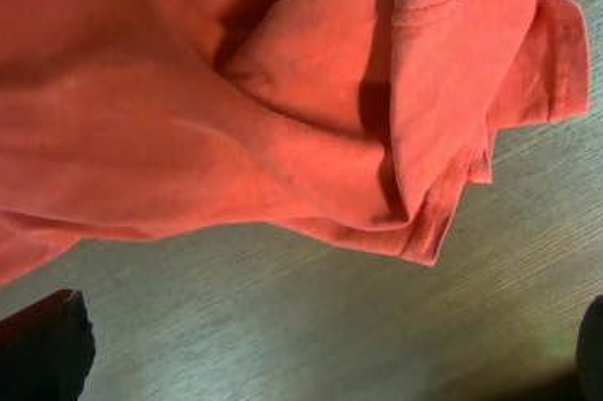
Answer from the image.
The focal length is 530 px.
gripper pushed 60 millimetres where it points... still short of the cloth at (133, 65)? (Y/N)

Y

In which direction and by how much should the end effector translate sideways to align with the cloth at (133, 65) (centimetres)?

left 8.4 centimetres

